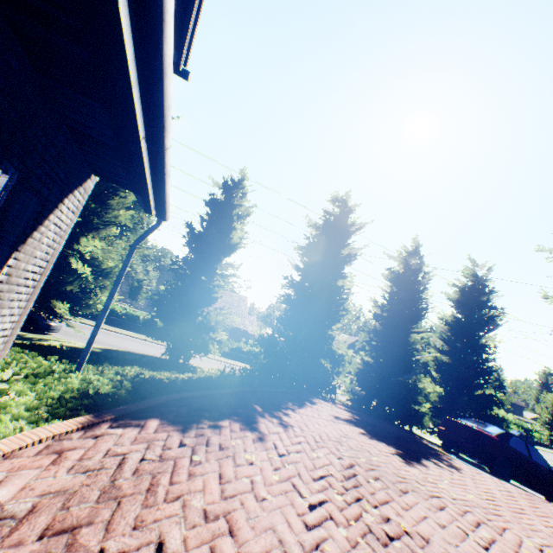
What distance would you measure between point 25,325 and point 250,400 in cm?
1333

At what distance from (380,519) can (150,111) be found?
4810 millimetres

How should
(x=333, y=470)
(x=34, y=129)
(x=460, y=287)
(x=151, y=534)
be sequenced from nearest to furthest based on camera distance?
(x=151, y=534) → (x=34, y=129) → (x=333, y=470) → (x=460, y=287)

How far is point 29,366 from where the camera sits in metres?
4.36

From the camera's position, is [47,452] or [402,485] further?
[402,485]

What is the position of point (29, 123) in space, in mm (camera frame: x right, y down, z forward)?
(-2731, -1688, 3061)

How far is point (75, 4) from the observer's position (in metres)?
2.03

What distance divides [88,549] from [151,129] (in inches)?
132

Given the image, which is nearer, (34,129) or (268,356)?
(34,129)

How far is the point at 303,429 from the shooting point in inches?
211

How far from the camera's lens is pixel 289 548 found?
2.27 metres

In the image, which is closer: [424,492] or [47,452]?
[47,452]

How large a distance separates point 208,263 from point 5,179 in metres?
8.93

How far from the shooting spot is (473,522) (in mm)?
3607

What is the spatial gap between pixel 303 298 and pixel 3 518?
12.8 m

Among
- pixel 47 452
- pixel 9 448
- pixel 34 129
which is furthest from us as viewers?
pixel 34 129

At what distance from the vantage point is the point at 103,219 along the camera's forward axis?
1102 cm

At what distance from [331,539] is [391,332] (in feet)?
47.2

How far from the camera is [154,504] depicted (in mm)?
2301

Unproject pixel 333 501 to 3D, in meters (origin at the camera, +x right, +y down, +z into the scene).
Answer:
(0.64, 2.56, 3.14)

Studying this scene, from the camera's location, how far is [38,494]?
2.06 metres

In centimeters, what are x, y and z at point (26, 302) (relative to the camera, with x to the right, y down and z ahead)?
(-408, 43, 451)

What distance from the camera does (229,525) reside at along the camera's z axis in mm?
2314
